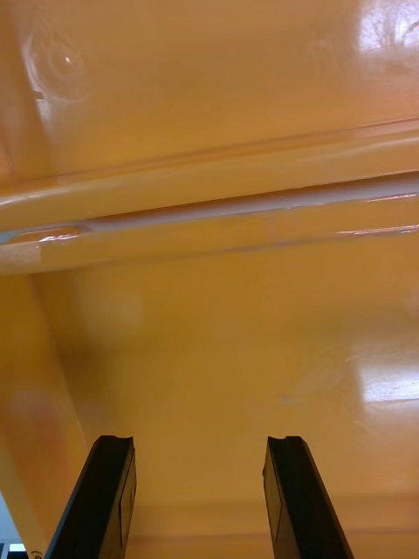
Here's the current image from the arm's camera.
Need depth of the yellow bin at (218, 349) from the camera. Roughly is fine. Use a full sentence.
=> The range from the camera to the yellow bin at (218, 349) is 23 cm.
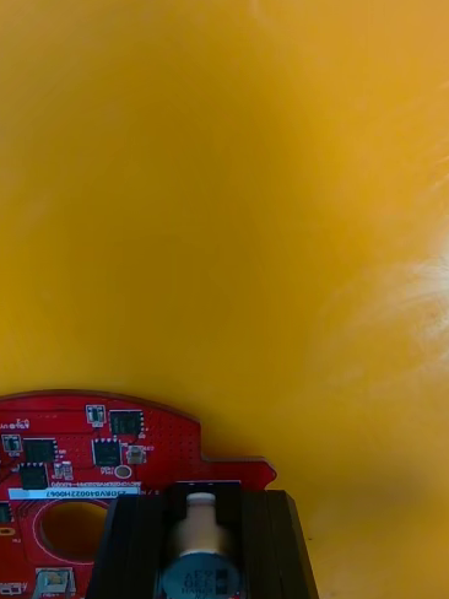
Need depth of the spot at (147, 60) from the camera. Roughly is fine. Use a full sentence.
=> The range from the camera to the spot at (147, 60) is 6 cm.
